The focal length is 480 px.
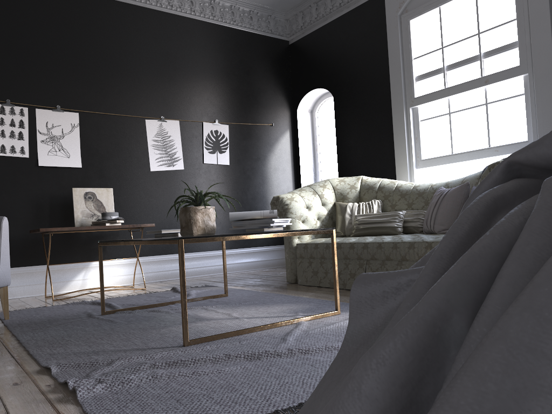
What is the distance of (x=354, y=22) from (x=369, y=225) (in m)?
3.20

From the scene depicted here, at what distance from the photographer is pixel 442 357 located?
0.50 metres

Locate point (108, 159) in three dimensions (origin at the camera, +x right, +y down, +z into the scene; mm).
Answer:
(-2025, -684, 5764)

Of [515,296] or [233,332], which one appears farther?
[233,332]

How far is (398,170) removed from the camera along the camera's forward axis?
5.71m

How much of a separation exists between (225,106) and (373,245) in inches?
142

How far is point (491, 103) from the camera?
15.9ft

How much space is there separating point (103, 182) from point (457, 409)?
19.0ft

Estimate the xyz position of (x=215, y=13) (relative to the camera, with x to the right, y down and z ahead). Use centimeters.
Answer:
(-85, -284, 669)

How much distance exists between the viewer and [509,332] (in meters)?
0.42

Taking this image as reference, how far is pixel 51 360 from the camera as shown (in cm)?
232

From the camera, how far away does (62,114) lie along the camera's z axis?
18.0 feet

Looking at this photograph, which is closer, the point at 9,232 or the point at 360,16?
the point at 9,232

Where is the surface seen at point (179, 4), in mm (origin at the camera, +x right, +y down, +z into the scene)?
(-1288, -2845, 6399)

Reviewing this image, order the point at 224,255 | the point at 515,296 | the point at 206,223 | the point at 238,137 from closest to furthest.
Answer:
1. the point at 515,296
2. the point at 206,223
3. the point at 224,255
4. the point at 238,137

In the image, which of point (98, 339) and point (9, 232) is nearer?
point (98, 339)

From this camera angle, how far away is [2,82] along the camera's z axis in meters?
5.14

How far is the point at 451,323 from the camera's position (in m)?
0.50

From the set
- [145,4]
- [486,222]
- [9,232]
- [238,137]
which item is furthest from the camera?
[238,137]

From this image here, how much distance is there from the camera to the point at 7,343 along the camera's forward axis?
9.19ft

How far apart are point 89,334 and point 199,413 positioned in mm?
1634

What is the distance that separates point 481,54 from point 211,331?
399 cm

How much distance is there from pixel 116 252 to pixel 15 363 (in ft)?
11.5
